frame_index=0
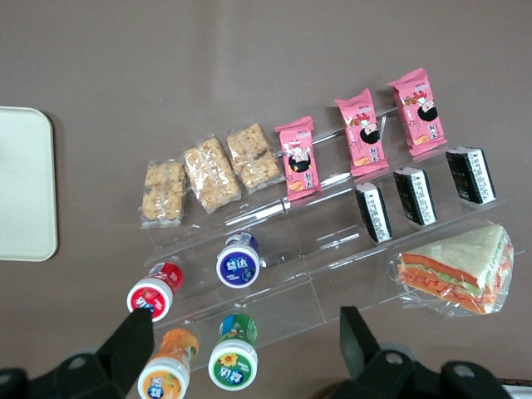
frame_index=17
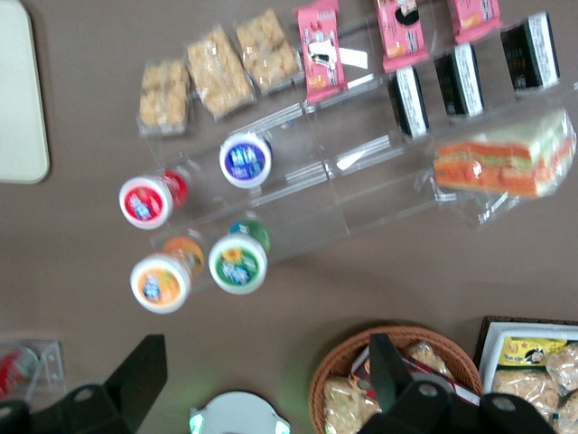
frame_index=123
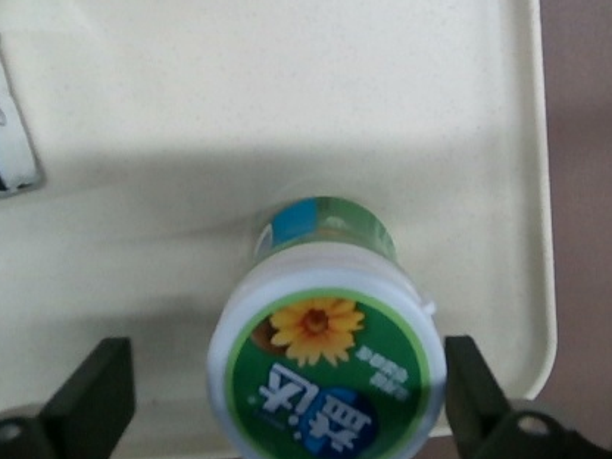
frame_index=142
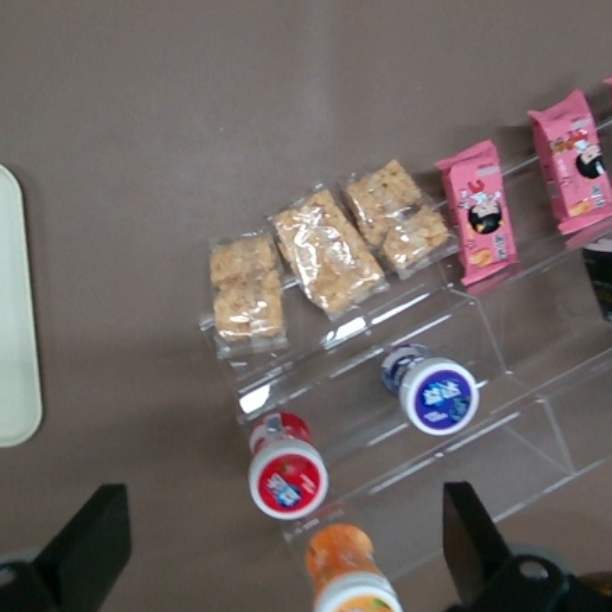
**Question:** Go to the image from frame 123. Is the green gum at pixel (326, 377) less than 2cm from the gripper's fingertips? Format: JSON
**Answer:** {"estimate": false}

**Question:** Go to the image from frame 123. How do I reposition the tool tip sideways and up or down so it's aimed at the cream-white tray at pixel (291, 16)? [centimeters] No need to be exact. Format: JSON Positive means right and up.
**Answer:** {"right_cm": 0, "up_cm": 9}

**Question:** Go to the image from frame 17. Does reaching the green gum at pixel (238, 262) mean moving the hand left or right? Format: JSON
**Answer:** {"estimate": "left"}

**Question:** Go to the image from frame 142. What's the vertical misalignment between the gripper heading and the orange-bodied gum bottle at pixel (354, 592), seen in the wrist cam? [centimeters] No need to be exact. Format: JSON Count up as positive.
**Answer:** {"up_cm": -15}

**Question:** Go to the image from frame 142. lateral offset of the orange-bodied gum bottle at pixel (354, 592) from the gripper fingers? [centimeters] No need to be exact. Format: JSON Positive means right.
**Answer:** {"right_cm": 3}

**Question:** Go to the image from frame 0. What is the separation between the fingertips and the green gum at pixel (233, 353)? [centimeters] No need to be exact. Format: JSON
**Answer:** {"estimate_cm": 23}

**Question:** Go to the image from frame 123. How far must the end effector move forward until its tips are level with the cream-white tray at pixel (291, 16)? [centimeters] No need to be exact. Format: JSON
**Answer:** {"estimate_cm": 6}

